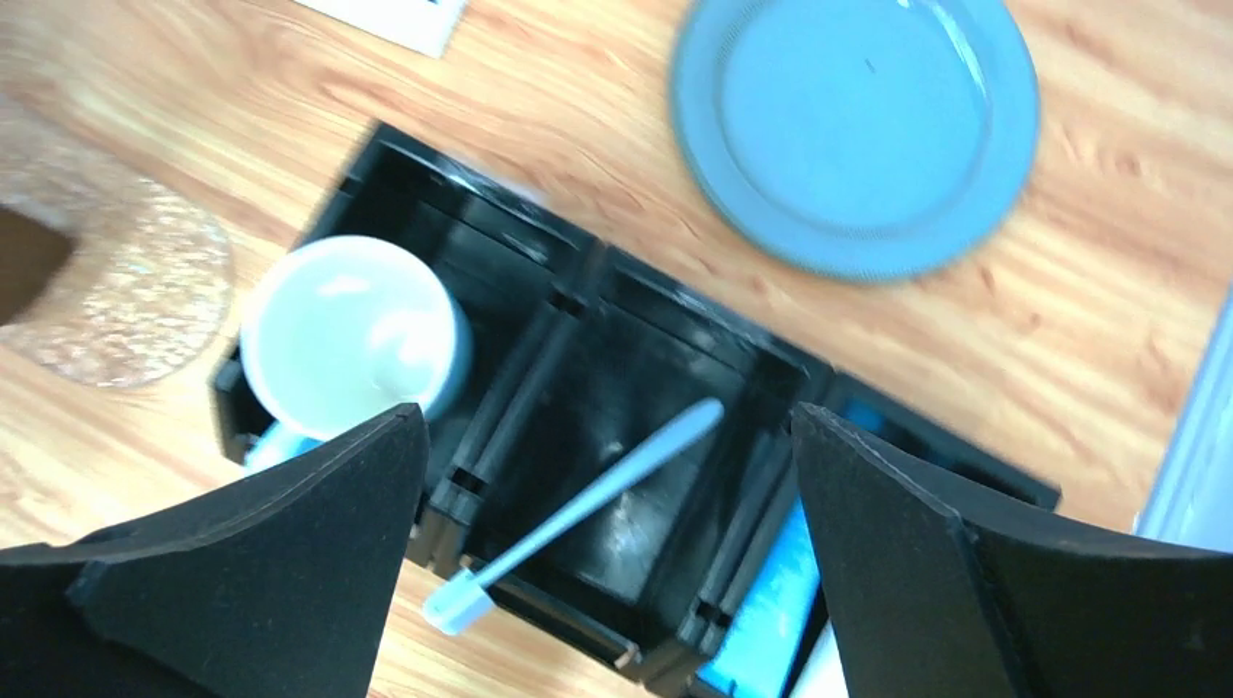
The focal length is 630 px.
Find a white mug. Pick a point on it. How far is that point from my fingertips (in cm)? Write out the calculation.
Where the fingertips would meet: at (585, 421), depth ≈ 14.9 cm
White mug: at (352, 330), depth ≈ 25.4 cm
Forward = object depth - fingertip depth = 25.4 - 14.9 = 10.5 cm
Right of the fingertips ≈ -9.9 cm
Down from the fingertips ≈ -2.4 cm
Straight-line distance = √(forward² + right² + down²) = √(10.5² + (-9.9)² + (-2.4)²) = 14.6 cm
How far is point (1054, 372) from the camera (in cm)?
37.0
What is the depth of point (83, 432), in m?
0.34
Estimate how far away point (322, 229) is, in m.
0.28
